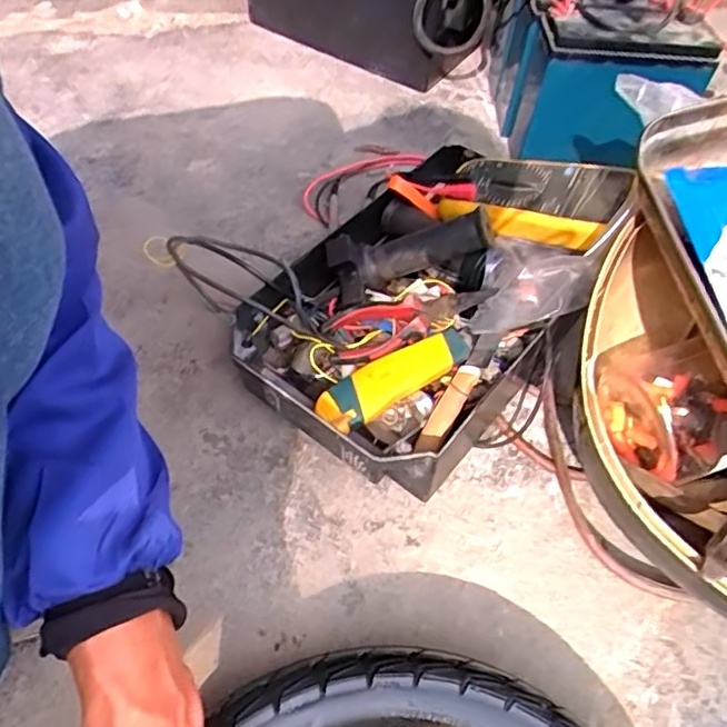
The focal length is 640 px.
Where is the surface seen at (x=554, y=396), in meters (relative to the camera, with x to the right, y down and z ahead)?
(0.169, 0.029, 0.565)

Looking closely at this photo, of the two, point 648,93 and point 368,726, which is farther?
point 648,93

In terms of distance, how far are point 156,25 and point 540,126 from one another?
568 millimetres

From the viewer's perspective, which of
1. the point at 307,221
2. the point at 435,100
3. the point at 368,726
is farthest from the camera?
the point at 435,100

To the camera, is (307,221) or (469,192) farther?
(307,221)

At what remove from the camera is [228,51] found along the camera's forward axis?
0.873 metres

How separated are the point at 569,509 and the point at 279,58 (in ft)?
2.293

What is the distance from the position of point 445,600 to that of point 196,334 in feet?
1.062

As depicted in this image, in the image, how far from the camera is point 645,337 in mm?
568

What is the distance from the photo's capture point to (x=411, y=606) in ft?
1.531

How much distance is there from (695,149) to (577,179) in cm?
12.1

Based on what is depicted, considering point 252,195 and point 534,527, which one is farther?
point 252,195

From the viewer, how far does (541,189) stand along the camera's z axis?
582 millimetres

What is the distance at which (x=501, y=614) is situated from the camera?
46.7 cm

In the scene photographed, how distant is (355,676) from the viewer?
14.24 inches

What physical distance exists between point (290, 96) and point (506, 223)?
1.317 ft

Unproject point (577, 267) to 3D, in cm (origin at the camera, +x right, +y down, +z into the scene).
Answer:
(17.0, -7.7, 50.8)

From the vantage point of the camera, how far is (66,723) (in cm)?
40.6

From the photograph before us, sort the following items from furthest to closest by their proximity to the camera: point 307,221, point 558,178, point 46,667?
point 307,221 → point 558,178 → point 46,667

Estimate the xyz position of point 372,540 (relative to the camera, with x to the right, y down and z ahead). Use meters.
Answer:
(0.007, 0.137, 0.495)

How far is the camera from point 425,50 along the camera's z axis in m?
0.807

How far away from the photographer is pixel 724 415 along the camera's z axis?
512 mm

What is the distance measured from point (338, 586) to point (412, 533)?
0.235ft
